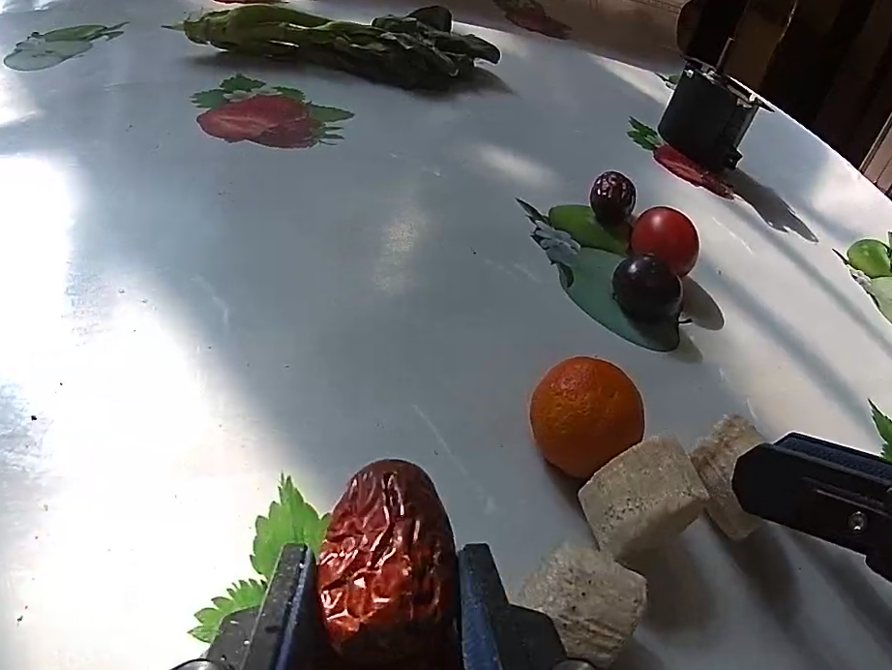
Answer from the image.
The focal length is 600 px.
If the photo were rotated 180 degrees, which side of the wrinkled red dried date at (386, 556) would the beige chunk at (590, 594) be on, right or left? left
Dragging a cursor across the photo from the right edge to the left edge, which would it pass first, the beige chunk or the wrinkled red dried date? the beige chunk
